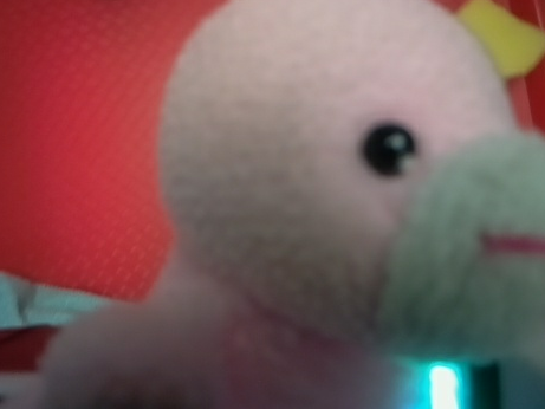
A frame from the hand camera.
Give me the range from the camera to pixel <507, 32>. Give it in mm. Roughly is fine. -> 209 mm
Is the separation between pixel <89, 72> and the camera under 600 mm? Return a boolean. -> True
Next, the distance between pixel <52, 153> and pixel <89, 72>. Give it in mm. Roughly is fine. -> 55 mm
